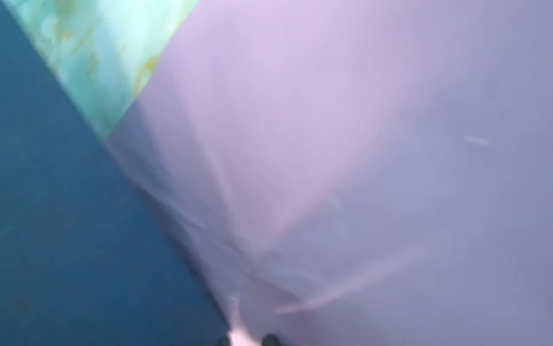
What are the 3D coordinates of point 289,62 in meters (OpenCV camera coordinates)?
(0.003, -0.024, 0.074)

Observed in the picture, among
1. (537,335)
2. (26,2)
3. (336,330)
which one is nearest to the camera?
(537,335)

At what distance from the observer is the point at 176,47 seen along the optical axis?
92mm

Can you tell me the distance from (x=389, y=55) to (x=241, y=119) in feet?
0.12

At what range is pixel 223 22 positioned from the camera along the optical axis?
0.266ft

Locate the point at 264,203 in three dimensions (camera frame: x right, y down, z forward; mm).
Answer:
(-3, 8, 87)

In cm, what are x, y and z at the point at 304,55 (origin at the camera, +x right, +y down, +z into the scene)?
(0.6, -2.4, 7.2)

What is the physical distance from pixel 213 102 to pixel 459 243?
6.5 cm

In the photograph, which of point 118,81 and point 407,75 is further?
point 118,81

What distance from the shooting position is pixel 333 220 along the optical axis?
0.08 metres

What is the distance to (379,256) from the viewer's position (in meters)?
0.07

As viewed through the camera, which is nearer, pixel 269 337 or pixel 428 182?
pixel 428 182

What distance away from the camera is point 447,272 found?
66 millimetres

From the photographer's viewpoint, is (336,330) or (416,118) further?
(336,330)

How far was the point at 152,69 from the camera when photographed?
0.329 ft

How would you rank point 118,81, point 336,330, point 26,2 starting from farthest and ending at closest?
point 26,2 > point 118,81 > point 336,330

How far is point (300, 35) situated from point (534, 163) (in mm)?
47

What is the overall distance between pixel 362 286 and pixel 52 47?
0.502 feet

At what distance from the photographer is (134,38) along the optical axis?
4.00 inches

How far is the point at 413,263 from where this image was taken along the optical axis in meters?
0.07

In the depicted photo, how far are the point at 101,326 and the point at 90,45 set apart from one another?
0.317 feet

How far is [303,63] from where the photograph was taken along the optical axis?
0.07m

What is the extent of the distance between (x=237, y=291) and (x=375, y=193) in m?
0.05
